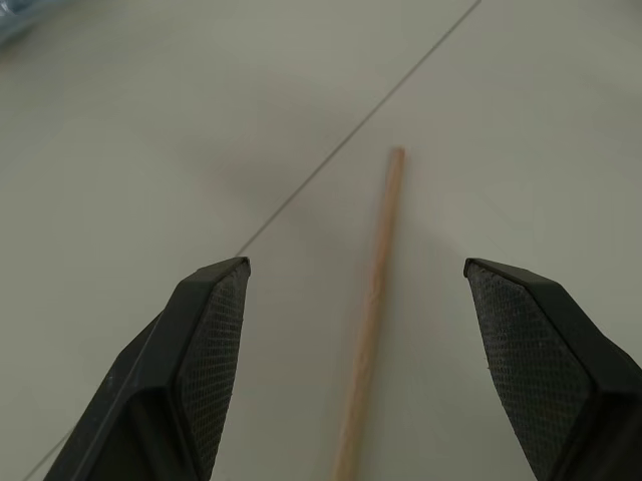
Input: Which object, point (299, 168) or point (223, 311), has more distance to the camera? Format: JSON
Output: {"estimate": "point (299, 168)"}
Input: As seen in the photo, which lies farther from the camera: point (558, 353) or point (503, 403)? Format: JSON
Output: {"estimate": "point (503, 403)"}
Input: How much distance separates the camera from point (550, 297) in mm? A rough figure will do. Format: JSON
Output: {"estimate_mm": 72}
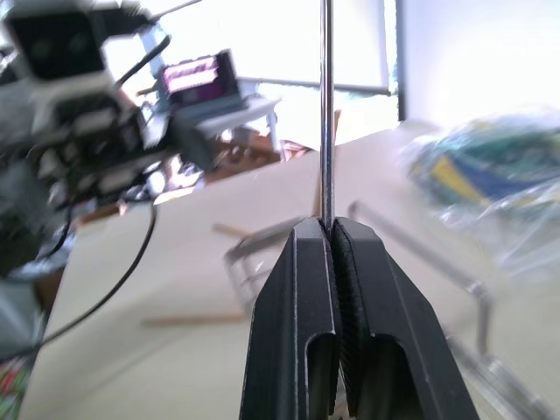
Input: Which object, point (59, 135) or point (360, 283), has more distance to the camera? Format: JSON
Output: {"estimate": "point (59, 135)"}
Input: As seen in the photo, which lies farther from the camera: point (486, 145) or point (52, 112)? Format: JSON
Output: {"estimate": "point (486, 145)"}
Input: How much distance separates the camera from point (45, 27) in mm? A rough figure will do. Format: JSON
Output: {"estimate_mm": 169}
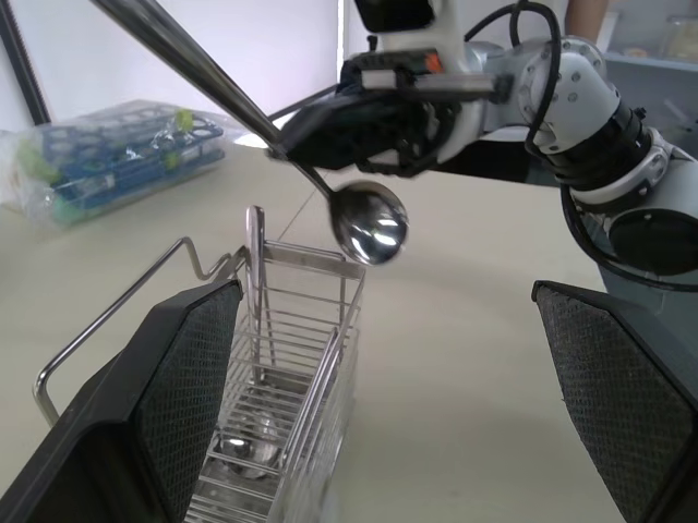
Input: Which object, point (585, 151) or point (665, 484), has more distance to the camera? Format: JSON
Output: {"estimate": "point (585, 151)"}
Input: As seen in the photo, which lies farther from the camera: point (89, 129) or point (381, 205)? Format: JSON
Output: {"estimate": "point (89, 129)"}
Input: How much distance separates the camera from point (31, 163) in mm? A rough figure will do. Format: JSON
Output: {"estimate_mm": 538}
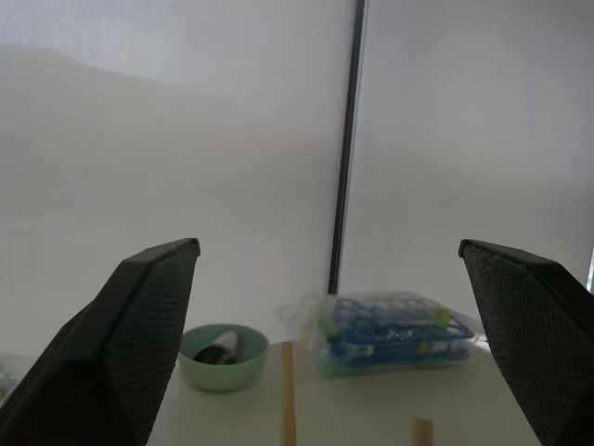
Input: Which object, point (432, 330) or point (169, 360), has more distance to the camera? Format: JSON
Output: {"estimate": "point (432, 330)"}
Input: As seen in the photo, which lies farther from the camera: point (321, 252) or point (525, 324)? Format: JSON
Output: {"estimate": "point (321, 252)"}
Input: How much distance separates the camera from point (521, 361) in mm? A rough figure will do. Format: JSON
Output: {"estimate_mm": 75}
